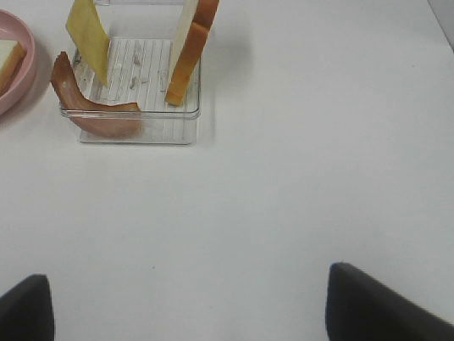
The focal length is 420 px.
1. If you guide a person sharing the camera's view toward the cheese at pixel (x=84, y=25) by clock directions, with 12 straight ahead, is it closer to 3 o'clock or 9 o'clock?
9 o'clock
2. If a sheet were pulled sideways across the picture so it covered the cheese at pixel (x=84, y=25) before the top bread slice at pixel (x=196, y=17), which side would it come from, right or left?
left
